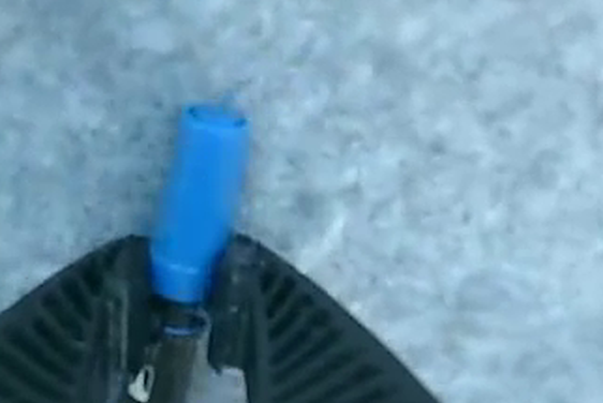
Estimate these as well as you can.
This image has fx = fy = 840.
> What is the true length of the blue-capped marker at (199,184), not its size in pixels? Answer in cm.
About 2.7 cm
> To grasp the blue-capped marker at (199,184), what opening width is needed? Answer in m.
About 0.010 m
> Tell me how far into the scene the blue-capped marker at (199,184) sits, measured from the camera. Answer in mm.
About 110 mm
